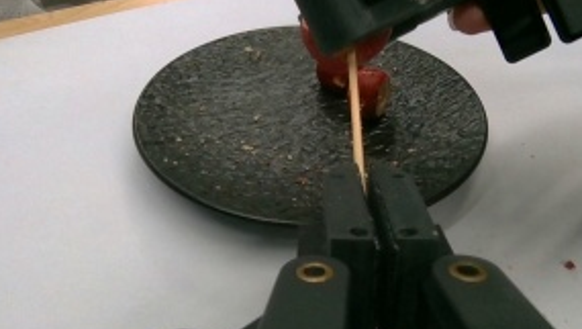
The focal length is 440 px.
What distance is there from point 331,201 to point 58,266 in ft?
0.547

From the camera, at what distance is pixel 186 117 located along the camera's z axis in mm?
268

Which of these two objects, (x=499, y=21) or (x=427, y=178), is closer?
(x=499, y=21)

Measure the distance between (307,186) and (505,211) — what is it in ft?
0.353

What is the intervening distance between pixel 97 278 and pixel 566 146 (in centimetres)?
27.9

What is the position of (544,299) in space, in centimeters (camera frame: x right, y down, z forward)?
(11.4, 6.0, 19.0)

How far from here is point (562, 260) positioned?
205mm

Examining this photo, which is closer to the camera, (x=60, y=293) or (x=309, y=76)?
(x=60, y=293)

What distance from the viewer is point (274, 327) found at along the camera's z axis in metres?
0.060

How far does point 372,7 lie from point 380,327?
0.092 m

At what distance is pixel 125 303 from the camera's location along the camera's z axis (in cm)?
19.2

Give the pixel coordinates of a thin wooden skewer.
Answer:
(354, 119)

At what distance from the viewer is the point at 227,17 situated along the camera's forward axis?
0.416m

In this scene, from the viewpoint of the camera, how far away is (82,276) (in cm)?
20.2

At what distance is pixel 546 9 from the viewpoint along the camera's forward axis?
0.447 ft

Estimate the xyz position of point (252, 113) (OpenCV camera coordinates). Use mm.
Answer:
(-24, -32, 282)

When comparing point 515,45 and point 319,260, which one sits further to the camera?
point 515,45

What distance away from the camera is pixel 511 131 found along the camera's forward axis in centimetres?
28.4
